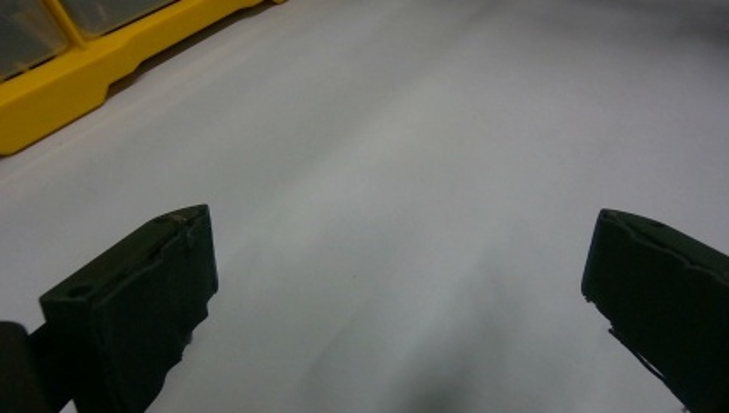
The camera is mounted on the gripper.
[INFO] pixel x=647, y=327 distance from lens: 7.2 cm
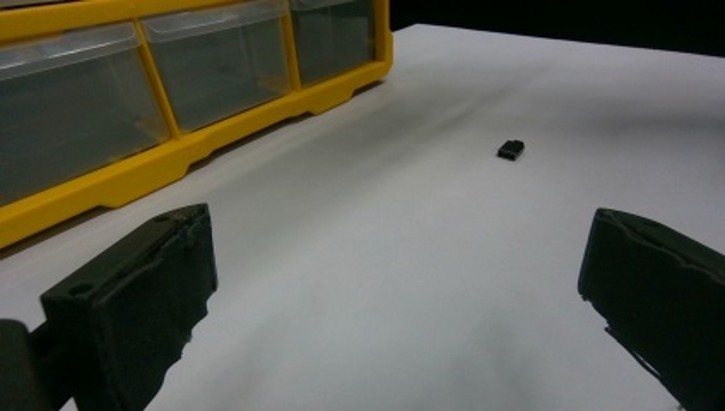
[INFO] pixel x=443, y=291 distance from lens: 18.3 cm
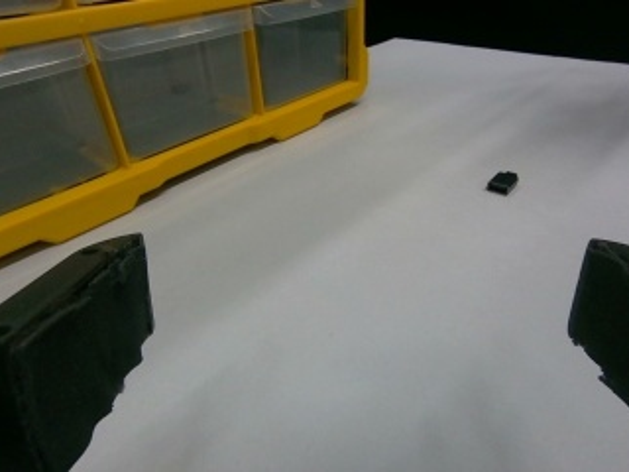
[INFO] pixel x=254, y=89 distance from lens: 34.4 cm
